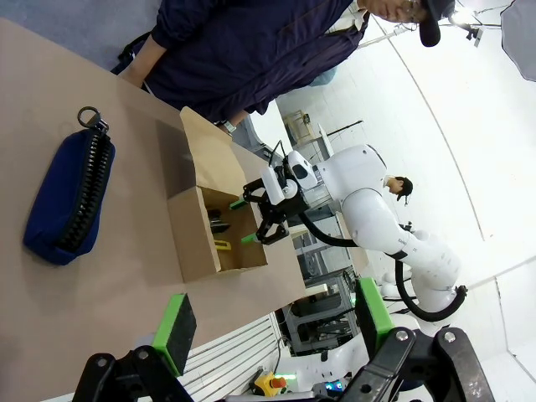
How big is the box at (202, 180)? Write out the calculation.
True size ≈ 40.6 cm
Edges: (185, 109), (225, 272)
Size in the image = sqrt((225 - 185)^2 + (272 - 109)^2) = 168 px
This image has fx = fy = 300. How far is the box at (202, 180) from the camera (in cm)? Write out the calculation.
Depth = focal length * true size / size in the image = 300 * 40.6 / 168 = 72.5 cm
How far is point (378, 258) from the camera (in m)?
3.460
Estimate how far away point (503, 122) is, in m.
3.174
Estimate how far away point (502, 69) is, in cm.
318.7
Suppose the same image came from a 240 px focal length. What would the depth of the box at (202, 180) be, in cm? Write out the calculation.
Depth = focal length * true size / size in the image = 240 * 40.6 / 168 = 58.0 cm
